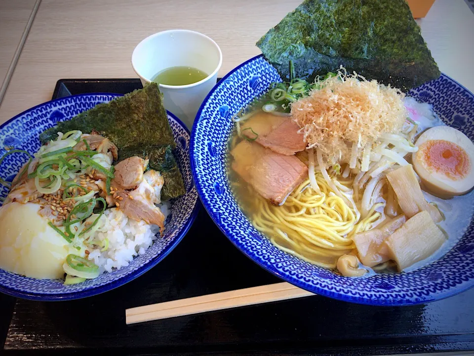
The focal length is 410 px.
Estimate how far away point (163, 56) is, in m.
0.376
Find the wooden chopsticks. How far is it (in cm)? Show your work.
Location: (214, 301)
Edges: (125, 315), (310, 292)
Apparent size = sqrt((310 - 125)^2 + (315 - 292)^2) = 186 px
True size ≈ 13.2 cm
Distance = focal length * true size / apparent size = 410 * 13.2 / 186 = 29.1 cm
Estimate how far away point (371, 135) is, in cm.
31.3
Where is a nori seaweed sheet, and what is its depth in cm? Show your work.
Location: (133, 132)
Edges: (88, 110), (181, 177)
Apparent size = sqrt((181 - 88)^2 + (177 - 110)^2) = 115 px
True size ≈ 9.2 cm
Distance = focal length * true size / apparent size = 410 * 9.2 / 115 = 32.8 cm
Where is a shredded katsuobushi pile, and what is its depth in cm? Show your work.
Location: (348, 115)
Edges: (298, 124), (404, 106)
Apparent size = sqrt((404 - 298)^2 + (124 - 106)^2) = 108 px
True size ≈ 8.3 cm
Distance = focal length * true size / apparent size = 410 * 8.3 / 108 = 31.5 cm
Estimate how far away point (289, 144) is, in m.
0.334
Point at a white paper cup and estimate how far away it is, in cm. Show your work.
Location: (179, 56)
Edges: (157, 33), (201, 103)
Apparent size = sqrt((201 - 157)^2 + (103 - 33)^2) = 83 px
True size ≈ 7.3 cm
Distance = focal length * true size / apparent size = 410 * 7.3 / 83 = 36.1 cm
